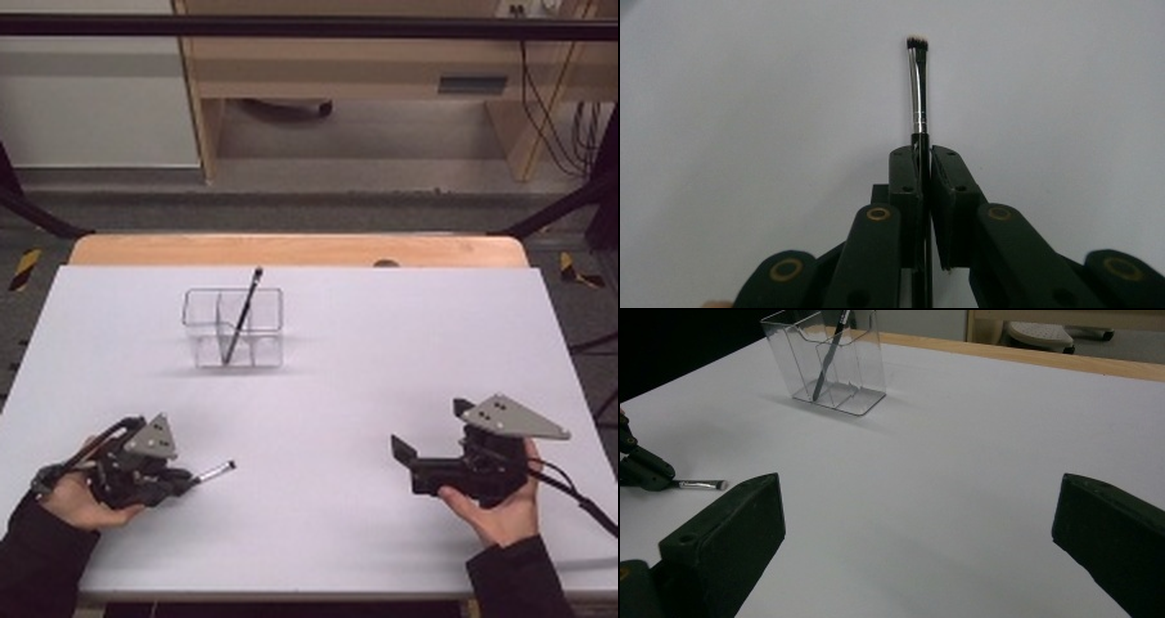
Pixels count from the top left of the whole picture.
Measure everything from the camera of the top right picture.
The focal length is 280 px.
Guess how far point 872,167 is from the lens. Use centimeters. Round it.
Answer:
It's 11 centimeters away.
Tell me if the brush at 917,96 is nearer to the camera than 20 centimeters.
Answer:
yes
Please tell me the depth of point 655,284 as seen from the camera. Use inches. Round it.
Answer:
Its depth is about 4 inches.
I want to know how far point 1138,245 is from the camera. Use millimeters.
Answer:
I'd say 105 millimeters.
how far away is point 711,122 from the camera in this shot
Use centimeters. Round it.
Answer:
It's about 12 centimeters away.
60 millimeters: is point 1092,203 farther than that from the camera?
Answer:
yes
